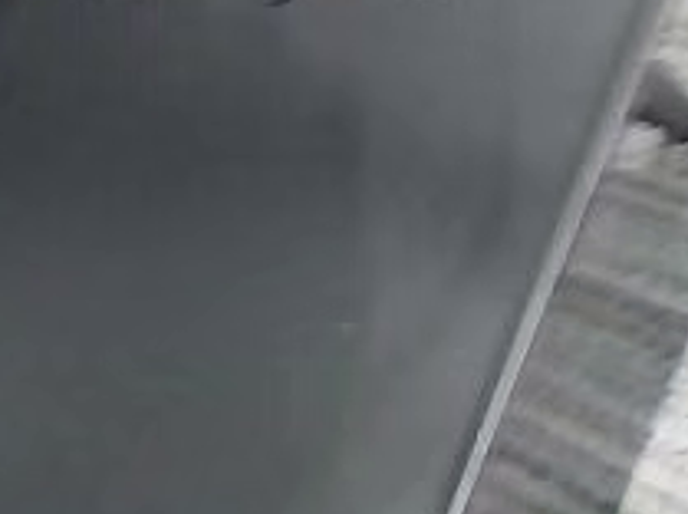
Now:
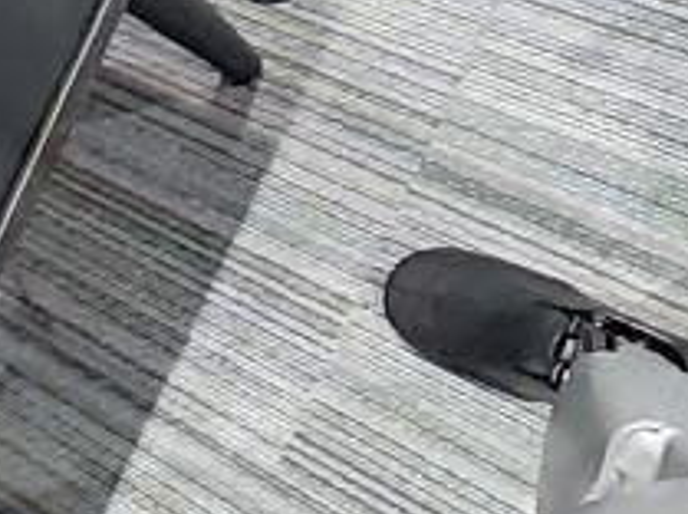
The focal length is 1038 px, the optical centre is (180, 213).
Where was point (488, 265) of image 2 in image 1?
out of view
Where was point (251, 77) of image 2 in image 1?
out of view
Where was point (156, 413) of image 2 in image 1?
out of view
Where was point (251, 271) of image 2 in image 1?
out of view
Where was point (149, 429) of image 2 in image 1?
out of view
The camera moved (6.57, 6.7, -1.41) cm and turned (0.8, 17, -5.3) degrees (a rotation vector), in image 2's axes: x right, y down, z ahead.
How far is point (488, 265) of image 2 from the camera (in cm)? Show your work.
Match in image 1: out of view, so can't triangulate
Depth ≈ 57.0 cm
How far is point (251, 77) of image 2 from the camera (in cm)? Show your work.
Match in image 1: out of view, so can't triangulate
Depth ≈ 64.4 cm
